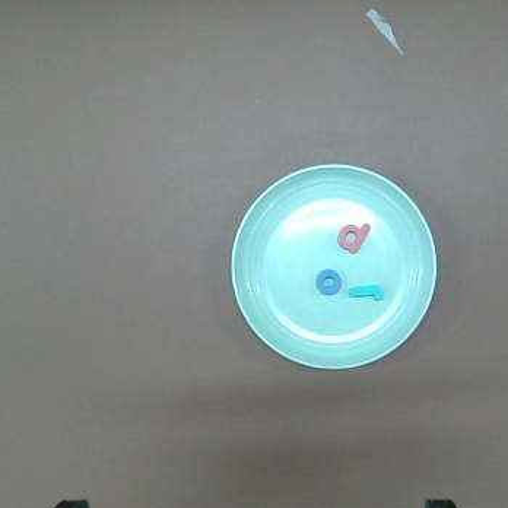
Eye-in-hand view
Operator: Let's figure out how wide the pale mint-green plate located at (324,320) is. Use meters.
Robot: 0.196 m
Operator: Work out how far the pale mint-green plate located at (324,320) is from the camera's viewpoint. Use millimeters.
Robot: 569 mm
